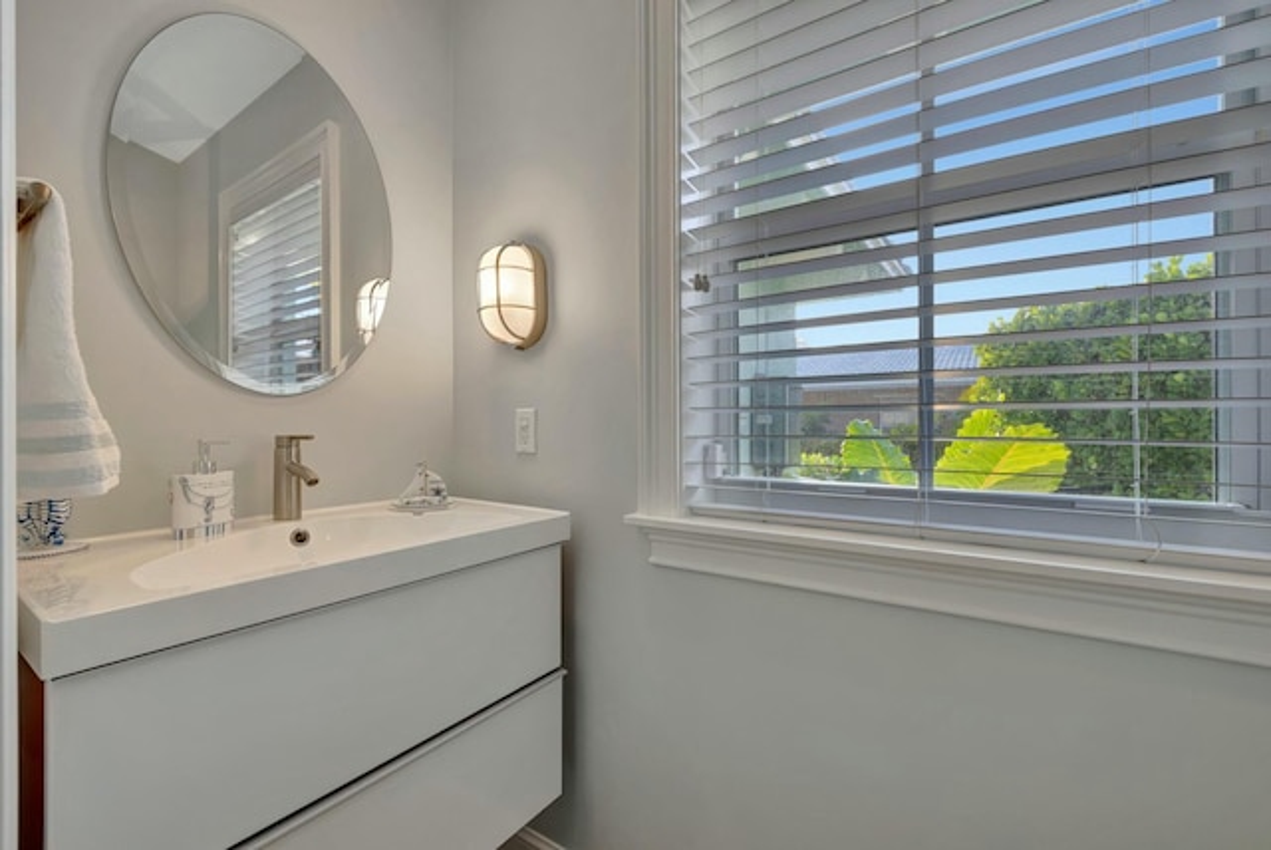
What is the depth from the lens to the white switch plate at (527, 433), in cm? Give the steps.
Opposite edges: (525, 407), (525, 454)
Real size across the line of sight ≈ 11.4 cm
Size in the image = 454 - 407 = 47 px
Focal length ≈ 600 px
Distance from the camera = focal length * real size / size in the image = 600 * 11.4 / 47 = 145.5 cm
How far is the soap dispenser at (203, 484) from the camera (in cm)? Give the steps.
Opposite edges: (202, 440), (202, 538)
Real size across the line of sight ≈ 17.9 cm
Size in the image = 538 - 440 = 98 px
Distance from the camera = focal length * real size / size in the image = 600 * 17.9 / 98 = 109.6 cm
